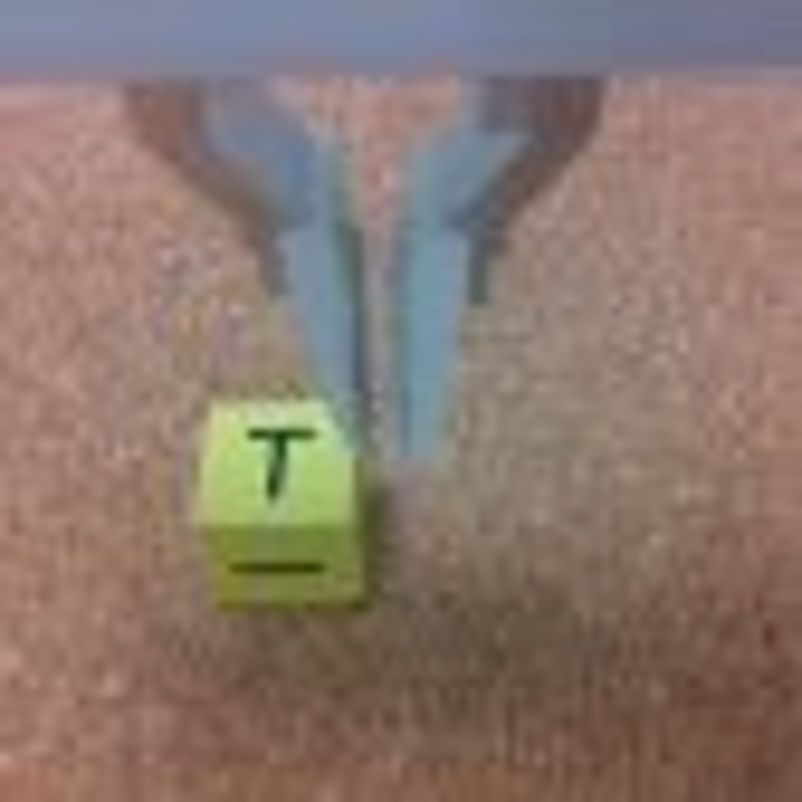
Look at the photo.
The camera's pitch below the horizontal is 49 deg.
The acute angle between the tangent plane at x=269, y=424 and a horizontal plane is 9 deg.
